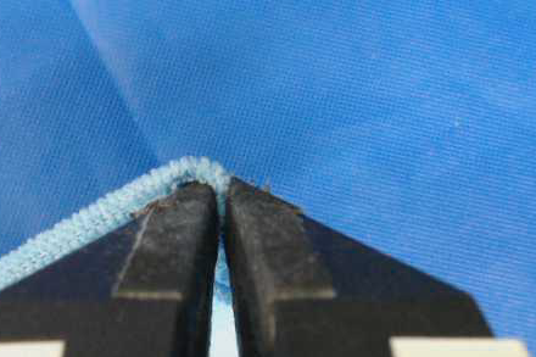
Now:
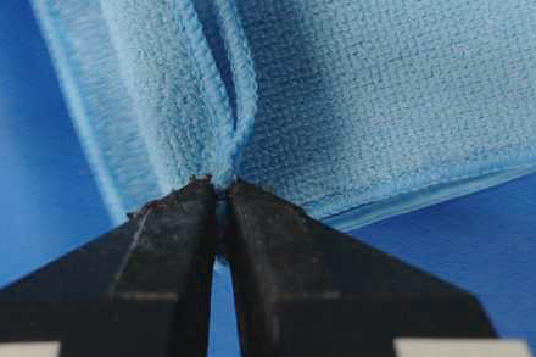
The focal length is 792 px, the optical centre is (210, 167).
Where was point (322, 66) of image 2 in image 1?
out of view
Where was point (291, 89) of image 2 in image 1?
out of view
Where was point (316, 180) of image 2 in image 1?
out of view
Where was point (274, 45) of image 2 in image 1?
out of view
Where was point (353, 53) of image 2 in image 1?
out of view
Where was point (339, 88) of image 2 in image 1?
out of view
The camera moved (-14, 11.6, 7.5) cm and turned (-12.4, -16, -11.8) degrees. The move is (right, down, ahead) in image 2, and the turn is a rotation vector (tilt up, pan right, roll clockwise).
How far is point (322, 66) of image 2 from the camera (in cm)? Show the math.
Same point in image 1: out of view, so can't triangulate
Depth by eye ≈ 18.8 cm
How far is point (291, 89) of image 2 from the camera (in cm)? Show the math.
Same point in image 1: out of view, so can't triangulate
Depth by eye ≈ 18.8 cm
